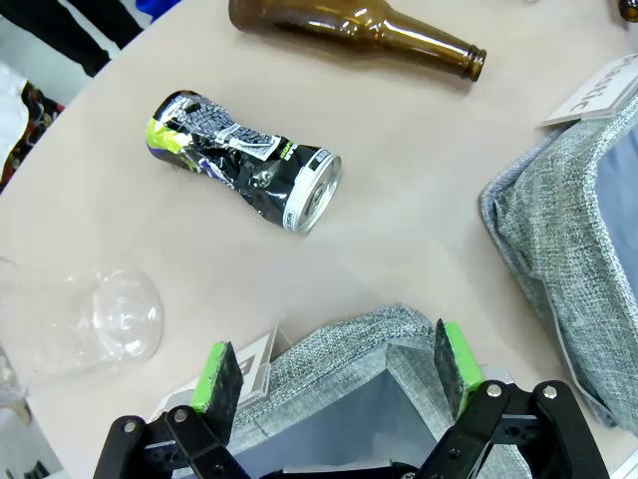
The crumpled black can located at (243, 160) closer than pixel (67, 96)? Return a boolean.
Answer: true
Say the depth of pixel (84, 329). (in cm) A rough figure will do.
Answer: approx. 27 centimeters
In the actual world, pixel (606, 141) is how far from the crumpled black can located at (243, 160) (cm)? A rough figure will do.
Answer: approx. 19 centimeters
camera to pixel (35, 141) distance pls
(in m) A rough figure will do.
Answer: approx. 0.54 meters
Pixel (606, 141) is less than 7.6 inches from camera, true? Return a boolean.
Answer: true
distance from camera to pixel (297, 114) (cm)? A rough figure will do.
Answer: approx. 26 centimeters
